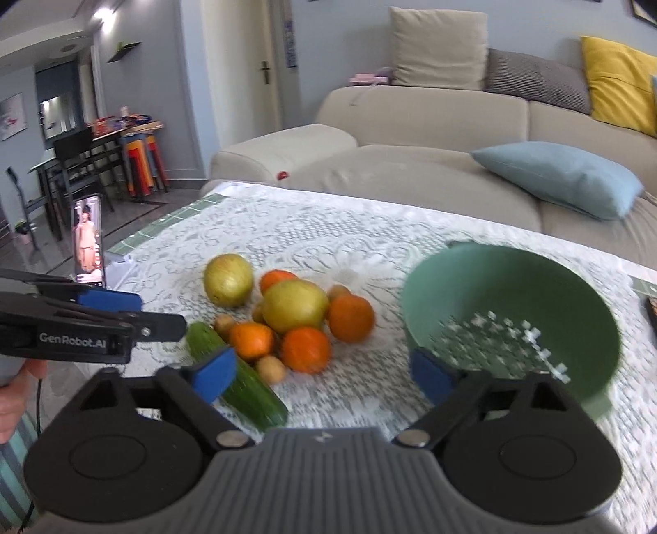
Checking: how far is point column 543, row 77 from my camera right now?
Somewhere near 80.4 cm.

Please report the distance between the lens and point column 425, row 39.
I'd say 99.0 cm.

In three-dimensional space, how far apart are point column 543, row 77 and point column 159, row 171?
I get 288.7 cm.

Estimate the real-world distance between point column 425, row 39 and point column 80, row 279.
Roughly 146.2 cm.

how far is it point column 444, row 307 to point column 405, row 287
Approximately 7.9 cm.

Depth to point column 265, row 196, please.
It's roughly 71.5 cm from the lens.

